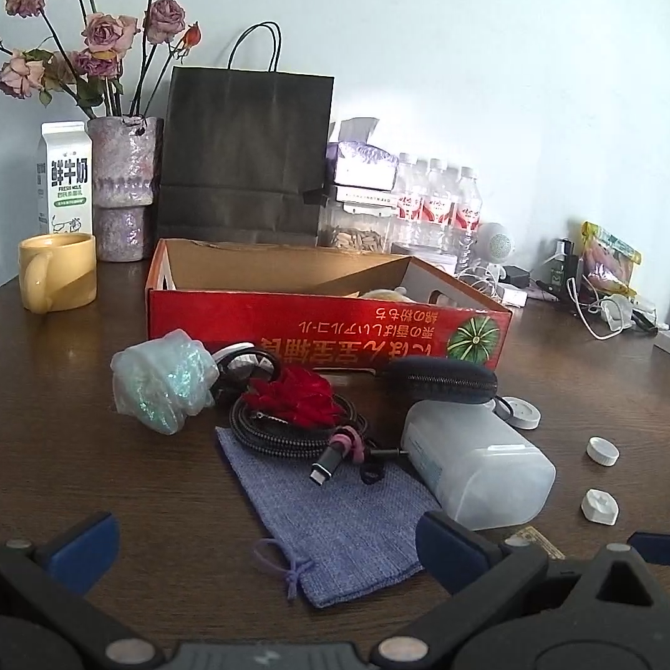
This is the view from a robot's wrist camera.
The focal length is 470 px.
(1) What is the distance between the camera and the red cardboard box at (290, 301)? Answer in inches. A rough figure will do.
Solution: Around 14 in.
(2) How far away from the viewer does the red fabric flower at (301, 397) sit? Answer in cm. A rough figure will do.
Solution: Close to 28 cm.
